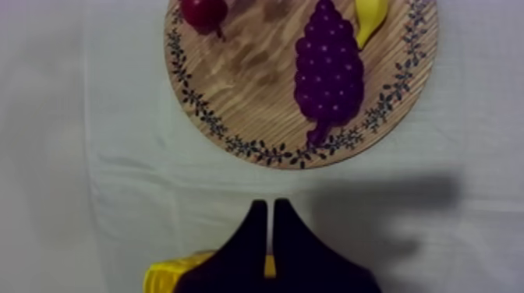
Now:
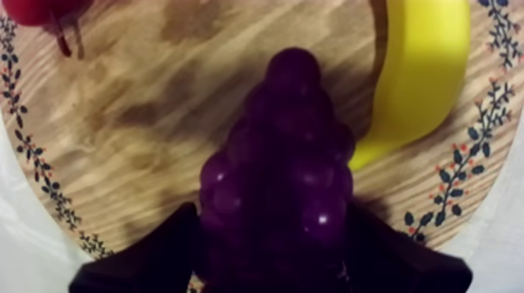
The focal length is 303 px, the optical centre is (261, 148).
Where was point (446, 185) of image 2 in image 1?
[409, 43]
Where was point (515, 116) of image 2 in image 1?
[431, 0]
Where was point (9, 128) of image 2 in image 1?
[177, 91]
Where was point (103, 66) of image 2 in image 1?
[237, 41]
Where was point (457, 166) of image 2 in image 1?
[410, 33]
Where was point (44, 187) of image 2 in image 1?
[202, 117]
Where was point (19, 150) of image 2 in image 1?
[185, 100]
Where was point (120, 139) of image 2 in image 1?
[250, 73]
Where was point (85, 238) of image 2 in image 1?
[229, 141]
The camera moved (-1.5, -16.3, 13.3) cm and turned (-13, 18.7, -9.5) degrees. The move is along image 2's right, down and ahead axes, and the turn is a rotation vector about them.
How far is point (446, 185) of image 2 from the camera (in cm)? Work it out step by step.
Same point in image 1: (409, 43)
Lens distortion: too large to triangulate
Estimated depth ≈ 13.2 cm
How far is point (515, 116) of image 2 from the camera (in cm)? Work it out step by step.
Same point in image 1: (431, 0)
Lens distortion: too large to triangulate
Estimated depth ≈ 11.3 cm
